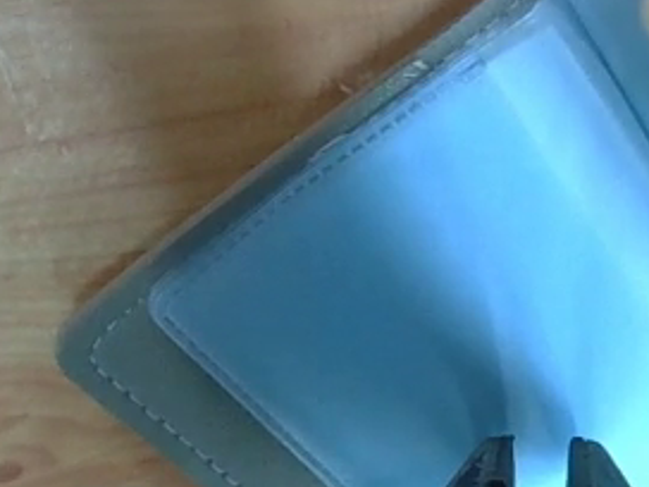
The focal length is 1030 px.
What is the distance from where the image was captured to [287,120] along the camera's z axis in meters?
0.133

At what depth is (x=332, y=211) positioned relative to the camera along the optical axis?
0.132 metres

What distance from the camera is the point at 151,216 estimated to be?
136mm

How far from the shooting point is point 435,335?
0.138 m

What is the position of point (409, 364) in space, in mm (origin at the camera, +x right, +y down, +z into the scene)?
(12, 16, 139)

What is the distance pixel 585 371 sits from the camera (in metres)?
0.141

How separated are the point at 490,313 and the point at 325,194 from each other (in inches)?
1.07

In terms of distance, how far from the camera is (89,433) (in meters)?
0.147

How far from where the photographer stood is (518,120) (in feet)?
0.421

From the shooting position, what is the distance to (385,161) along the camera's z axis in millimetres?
130

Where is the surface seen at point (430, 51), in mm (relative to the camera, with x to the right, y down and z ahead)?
(13, -23, 128)

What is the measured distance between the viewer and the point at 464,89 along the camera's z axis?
12.7cm

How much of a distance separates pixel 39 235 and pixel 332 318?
3.7cm

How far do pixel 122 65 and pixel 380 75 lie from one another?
0.030 meters

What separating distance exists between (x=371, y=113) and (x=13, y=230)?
0.046m

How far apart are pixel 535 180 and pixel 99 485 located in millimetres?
74

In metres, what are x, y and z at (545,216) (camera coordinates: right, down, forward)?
(0.029, -0.004, 0.133)
